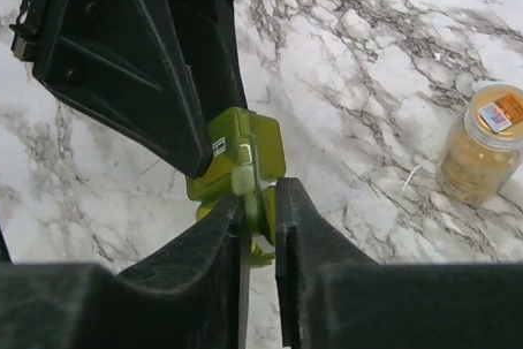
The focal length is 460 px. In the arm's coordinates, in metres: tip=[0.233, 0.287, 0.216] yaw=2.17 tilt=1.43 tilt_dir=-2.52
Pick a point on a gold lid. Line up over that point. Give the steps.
Gold lid: pixel (521, 120)
Going straight down, the gripper lands at: (272, 201)
Gap right in the picture ≈ 0.134 m
Gap up in the picture ≈ 0.078 m
Picture right, in the arm's axes = (cos(yaw), sin(yaw)) = (cos(2.17), sin(2.17)) = (-0.564, 0.826)
Picture up, in the arm's axes = (-sin(yaw), cos(yaw)) = (-0.826, -0.564)
Move = gap right × picture right + gap up × picture up = 0.134 × (-0.564, 0.826) + 0.078 × (-0.826, -0.564) = (-0.140, 0.067) m
Goal = tip + move = (0.233, 0.287) + (-0.140, 0.067) = (0.093, 0.354) m
Distance to move = √((-0.140)² + 0.067²) = 0.155 m
Lined up to begin with (within 0.02 m)? 0.155 ≥ 0.02, so no
